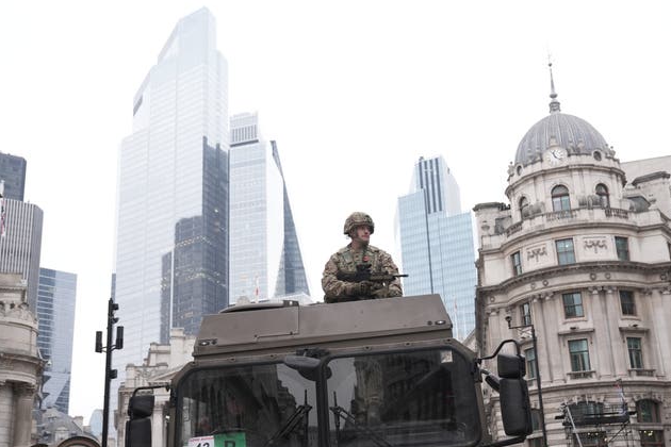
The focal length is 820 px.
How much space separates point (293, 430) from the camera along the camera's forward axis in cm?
646

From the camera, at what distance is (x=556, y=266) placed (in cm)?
4537

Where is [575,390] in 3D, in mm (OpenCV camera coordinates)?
(12756, 8854, 43555)

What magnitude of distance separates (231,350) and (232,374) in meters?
0.30

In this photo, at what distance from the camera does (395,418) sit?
6.47m

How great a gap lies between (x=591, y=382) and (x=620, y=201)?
37.0 feet

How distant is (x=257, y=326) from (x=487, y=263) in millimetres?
43662

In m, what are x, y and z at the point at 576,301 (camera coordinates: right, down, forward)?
(13.29, 4.31, 45.18)

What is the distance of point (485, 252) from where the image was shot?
49.6 metres

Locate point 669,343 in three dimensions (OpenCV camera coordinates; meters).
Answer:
(18.27, 6.56, 44.85)

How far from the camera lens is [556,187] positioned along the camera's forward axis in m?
47.8

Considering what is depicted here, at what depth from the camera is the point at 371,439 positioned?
20.8ft

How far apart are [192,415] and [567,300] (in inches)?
1623

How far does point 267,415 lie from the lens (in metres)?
6.58

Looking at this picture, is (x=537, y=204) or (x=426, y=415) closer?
(x=426, y=415)

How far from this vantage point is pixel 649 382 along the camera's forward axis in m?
43.5

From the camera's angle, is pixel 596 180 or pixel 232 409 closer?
pixel 232 409

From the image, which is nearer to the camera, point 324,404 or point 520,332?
point 324,404

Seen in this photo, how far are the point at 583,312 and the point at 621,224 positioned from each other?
5649 mm

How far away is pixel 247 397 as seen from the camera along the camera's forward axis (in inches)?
265

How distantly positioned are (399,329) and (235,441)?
165 cm
